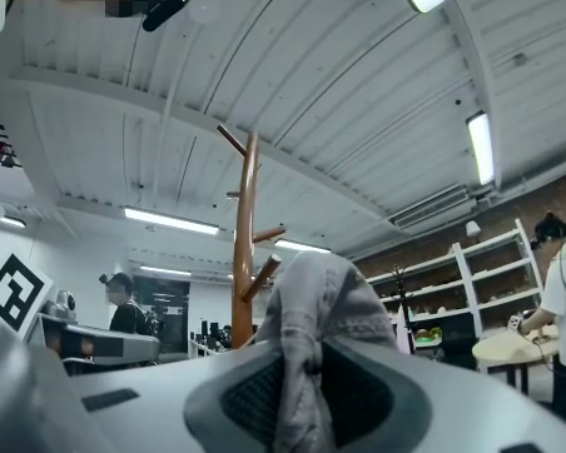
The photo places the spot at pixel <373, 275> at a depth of 3.56 metres.
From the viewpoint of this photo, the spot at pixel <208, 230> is 2.41 metres away.
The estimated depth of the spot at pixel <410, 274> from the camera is 2.81 metres.
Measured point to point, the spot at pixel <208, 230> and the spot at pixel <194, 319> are 2.57 metres apart.
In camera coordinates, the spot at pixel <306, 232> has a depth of 3.64 metres.
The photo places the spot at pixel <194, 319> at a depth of 3.75 metres.
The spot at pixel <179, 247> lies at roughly 3.80 metres from the camera.
